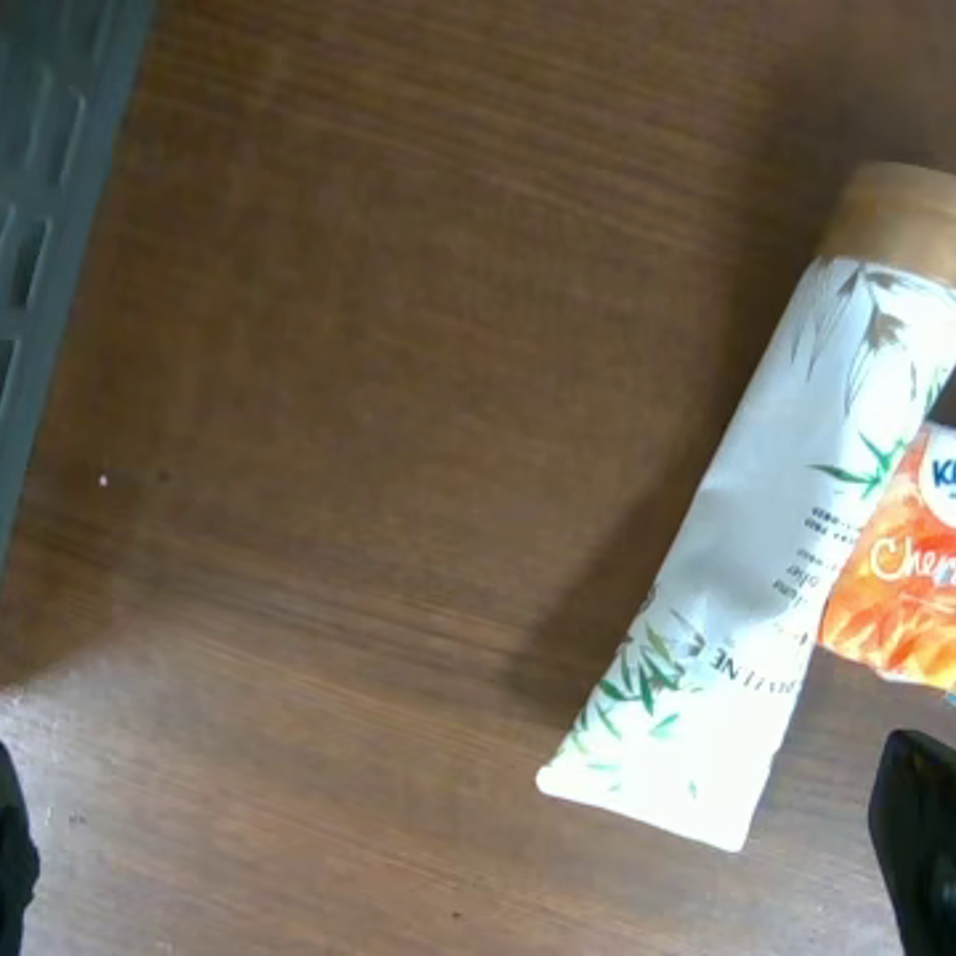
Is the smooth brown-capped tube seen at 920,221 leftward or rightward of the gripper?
right
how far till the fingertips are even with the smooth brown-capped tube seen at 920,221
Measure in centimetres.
16.8 centimetres
